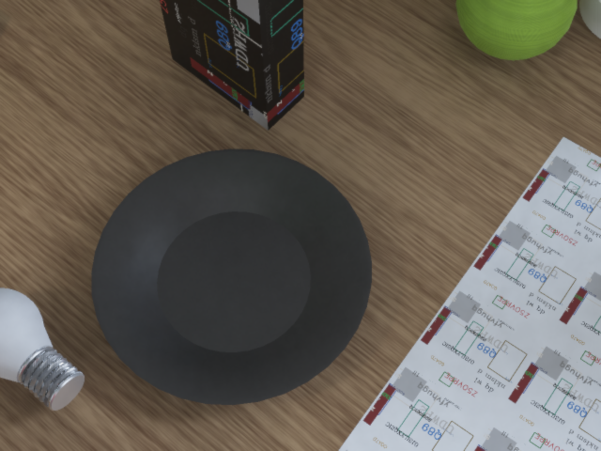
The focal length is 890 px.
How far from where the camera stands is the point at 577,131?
589mm

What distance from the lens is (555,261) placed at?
546 millimetres

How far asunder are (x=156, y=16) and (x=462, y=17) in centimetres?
21.5

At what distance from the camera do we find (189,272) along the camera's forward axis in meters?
0.541

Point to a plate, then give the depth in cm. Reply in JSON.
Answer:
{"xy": [231, 276], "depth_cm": 53.9}

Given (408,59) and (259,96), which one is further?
(408,59)

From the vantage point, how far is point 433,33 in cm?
62.8

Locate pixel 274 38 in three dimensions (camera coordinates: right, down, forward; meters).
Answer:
(-0.015, -0.108, 0.520)

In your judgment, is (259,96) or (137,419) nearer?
(137,419)

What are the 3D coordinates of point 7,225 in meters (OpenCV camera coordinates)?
(-0.184, 0.000, 0.561)

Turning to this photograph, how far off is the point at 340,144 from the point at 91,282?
18.3cm

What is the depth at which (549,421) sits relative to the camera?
50.1 cm

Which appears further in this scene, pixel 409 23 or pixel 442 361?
pixel 409 23

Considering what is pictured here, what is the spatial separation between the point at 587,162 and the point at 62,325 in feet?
1.131

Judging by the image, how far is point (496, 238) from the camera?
1.816ft

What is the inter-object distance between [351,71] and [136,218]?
0.597 ft

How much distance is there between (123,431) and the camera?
50.1 cm

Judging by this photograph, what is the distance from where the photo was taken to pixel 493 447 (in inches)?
19.45
